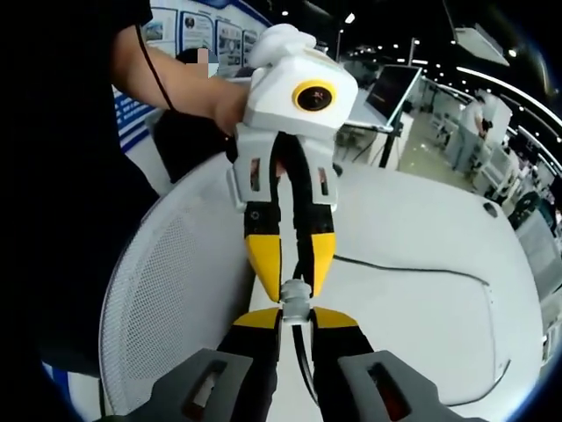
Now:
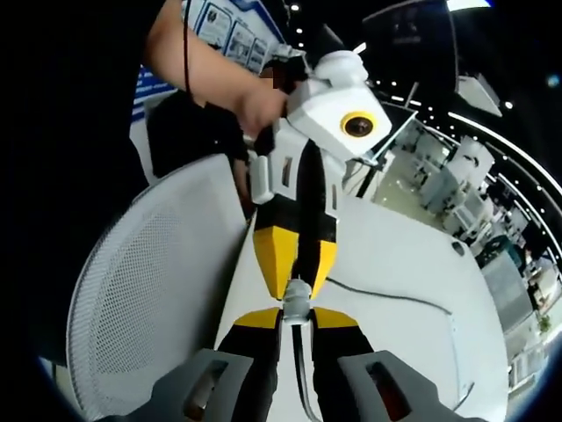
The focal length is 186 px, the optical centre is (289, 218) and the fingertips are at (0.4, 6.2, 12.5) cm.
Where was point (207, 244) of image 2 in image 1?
[227, 241]
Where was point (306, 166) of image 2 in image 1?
[283, 159]
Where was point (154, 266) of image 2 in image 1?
[176, 273]
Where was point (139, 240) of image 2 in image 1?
[156, 252]
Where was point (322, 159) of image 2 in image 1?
[302, 146]
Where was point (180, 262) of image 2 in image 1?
[202, 263]
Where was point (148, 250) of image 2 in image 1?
[168, 258]
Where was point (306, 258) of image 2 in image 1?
[305, 254]
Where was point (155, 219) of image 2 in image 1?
[171, 227]
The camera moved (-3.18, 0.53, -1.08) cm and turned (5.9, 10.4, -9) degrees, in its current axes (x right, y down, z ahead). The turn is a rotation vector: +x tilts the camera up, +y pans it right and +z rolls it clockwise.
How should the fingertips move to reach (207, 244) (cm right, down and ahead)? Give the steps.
In image 1: (227, 241)
Lens distortion: too large to triangulate
Estimated depth ≈ 29.9 cm
Right of the camera ≈ -14.1 cm
Down from the camera ≈ 4.5 cm
From the fingertips = (right, down, depth) − fingertips = (-14.1, 4.5, 29.9) − (0.4, 6.2, 12.5) = (-14.5, -1.7, 17.4) cm
Between the fingers? no
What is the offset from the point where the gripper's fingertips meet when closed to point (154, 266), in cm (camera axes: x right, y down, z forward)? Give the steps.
In image 1: (176, 273)
Lens distortion: too large to triangulate
Estimated depth ≈ 19.1 cm
Right of the camera ≈ -17.7 cm
Down from the camera ≈ 6.3 cm
From the fingertips = (right, down, depth) − fingertips = (-17.7, 6.3, 19.1) − (0.4, 6.2, 12.5) = (-18.1, 0.1, 6.6) cm
Between the fingers? no
